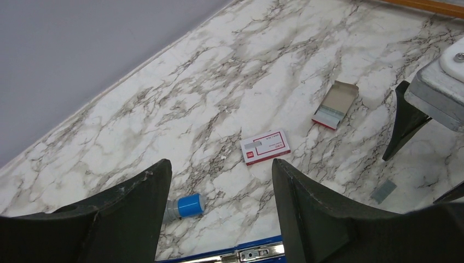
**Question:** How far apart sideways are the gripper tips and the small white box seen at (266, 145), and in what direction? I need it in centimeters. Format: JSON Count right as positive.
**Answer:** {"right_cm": 5.7}

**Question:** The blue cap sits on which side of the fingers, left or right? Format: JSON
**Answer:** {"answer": "left"}

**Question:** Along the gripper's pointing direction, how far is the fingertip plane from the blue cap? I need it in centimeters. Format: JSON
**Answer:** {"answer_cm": 5.5}

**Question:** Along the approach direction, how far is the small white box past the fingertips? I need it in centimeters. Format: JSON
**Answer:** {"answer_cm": 13.3}

